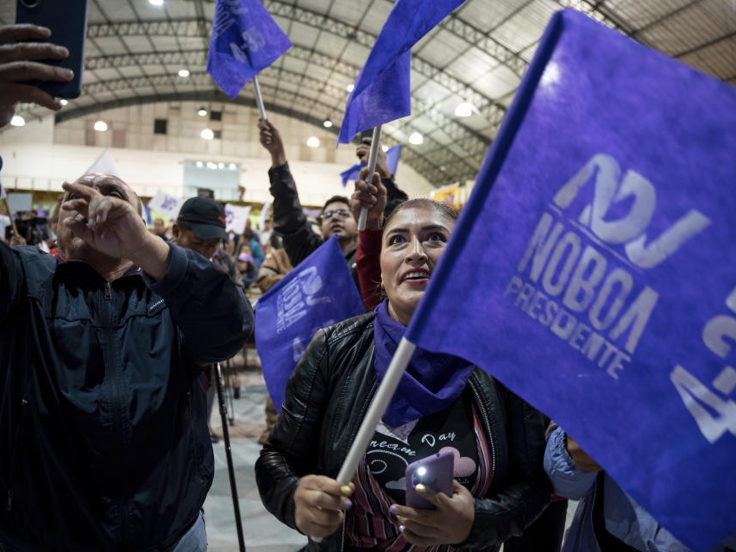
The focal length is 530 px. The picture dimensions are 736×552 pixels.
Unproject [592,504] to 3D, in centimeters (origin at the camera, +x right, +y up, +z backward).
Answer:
(61, -63, -143)

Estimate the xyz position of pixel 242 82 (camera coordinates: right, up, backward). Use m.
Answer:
(-0.68, 1.05, -2.88)

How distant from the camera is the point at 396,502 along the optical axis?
1262 millimetres

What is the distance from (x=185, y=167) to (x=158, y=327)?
24.7 metres

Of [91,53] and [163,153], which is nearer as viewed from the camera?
[91,53]

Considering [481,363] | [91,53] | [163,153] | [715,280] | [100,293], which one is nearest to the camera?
[715,280]

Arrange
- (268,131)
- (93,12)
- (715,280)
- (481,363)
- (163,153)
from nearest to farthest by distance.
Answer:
(715,280) < (481,363) < (268,131) < (93,12) < (163,153)

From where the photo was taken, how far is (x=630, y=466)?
0.80 metres

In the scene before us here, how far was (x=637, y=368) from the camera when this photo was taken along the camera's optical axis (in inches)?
31.1

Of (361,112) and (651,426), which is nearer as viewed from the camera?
(651,426)

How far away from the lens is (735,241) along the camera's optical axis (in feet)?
2.33

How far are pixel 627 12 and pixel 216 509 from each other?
1158cm

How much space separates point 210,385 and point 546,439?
2.67m

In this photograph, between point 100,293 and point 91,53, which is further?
point 91,53

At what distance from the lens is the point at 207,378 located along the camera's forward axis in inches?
132

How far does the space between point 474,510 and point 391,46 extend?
1408mm

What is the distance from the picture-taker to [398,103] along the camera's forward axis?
211cm

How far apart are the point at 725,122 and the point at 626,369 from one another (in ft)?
1.23

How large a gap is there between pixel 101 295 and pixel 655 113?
1.33 m

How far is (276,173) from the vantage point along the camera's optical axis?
2.72 metres

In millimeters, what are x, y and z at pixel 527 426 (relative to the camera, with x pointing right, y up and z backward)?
(411, -388, -1347)

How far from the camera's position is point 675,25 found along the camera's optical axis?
10178mm

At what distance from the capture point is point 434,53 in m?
15.8
